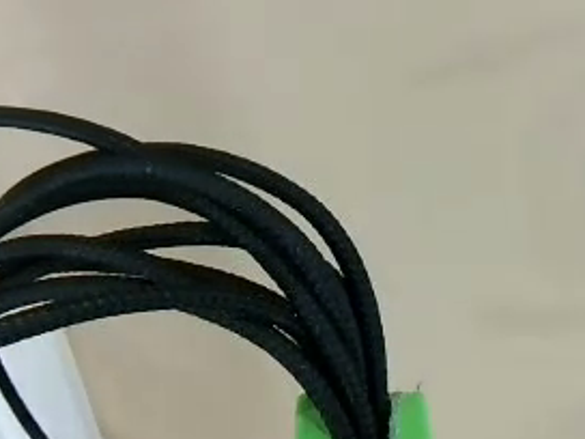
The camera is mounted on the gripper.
[request] Camera distance of the point at (564, 102)?
[A] 6.9 cm
[B] 35.7 cm
[C] 12.0 cm
[D] 20.7 cm
[reply] [B]
[request] Judge whether the point at (448, 418) lies more than 70 cm away from the camera.
[A] Yes
[B] No
[reply] [B]
[request] distance the point at (381, 263) and the point at (33, 366)
[A] 56.3 cm
[B] 18.6 cm
[C] 32.3 cm
[D] 10.7 cm
[reply] [B]
[request] Checking: how far is the point at (33, 366) from my camera right now?
[A] 129.0 cm
[B] 37.9 cm
[C] 69.9 cm
[reply] [B]
[request] Find the depth of the point at (102, 401).
[A] 27.8 cm
[B] 43.8 cm
[reply] [B]
[request] Check whether the distance from the camera to the point at (312, 149) is below 82 cm.
[A] No
[B] Yes
[reply] [B]
[request] The point at (564, 102) is how far from the point at (312, 149)?
[A] 8.2 cm
[B] 12.6 cm
[reply] [B]
[request] distance camera the point at (381, 263)
[A] 14.6 cm
[B] 9.0 cm
[C] 23.9 cm
[D] 39.0 cm
[reply] [D]
